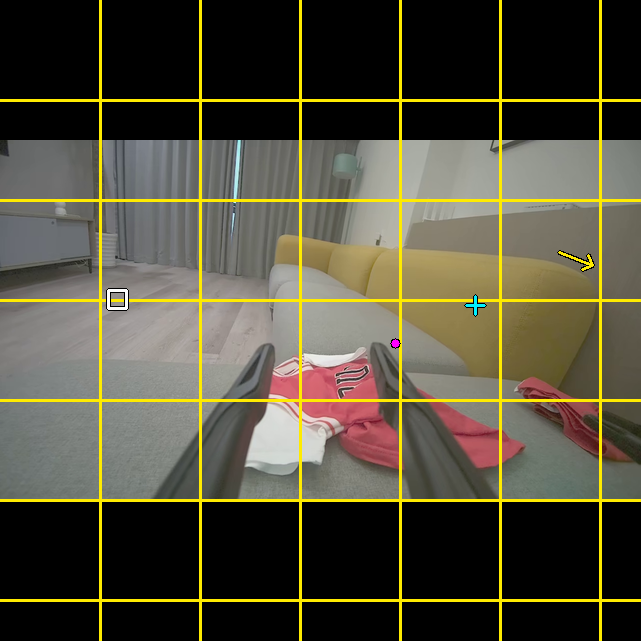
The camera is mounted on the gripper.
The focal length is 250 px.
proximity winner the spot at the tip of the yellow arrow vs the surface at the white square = The spot at the tip of the yellow arrow
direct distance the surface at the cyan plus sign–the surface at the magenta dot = 332 mm
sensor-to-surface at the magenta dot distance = 727 mm
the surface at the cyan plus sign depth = 811 mm
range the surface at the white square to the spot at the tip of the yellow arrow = 2507 mm
